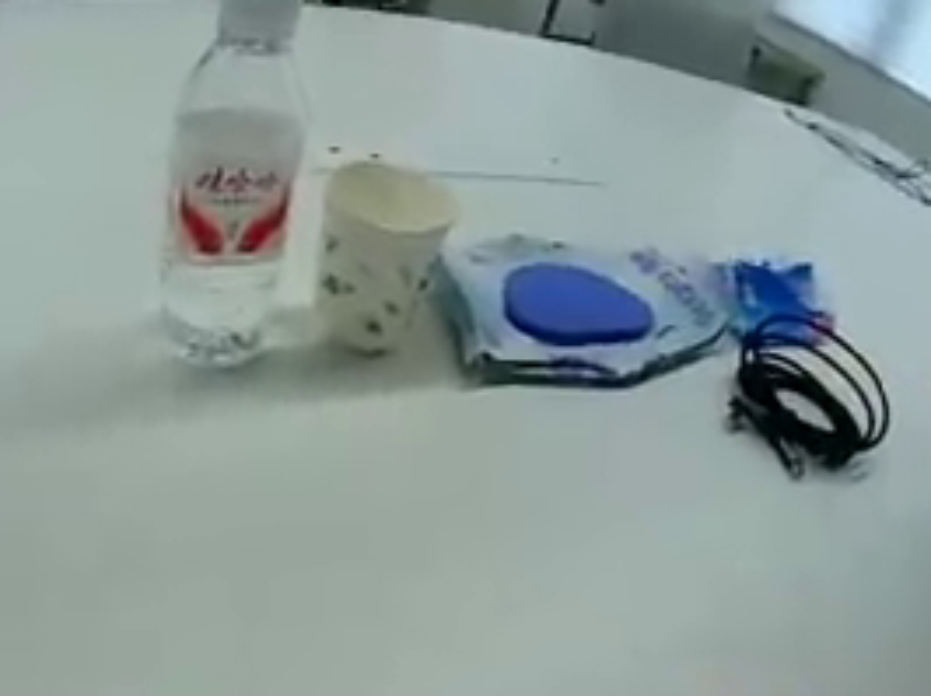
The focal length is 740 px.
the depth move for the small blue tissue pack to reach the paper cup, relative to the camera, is closer
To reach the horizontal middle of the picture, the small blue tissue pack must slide left.
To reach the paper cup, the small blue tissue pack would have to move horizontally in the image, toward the left.
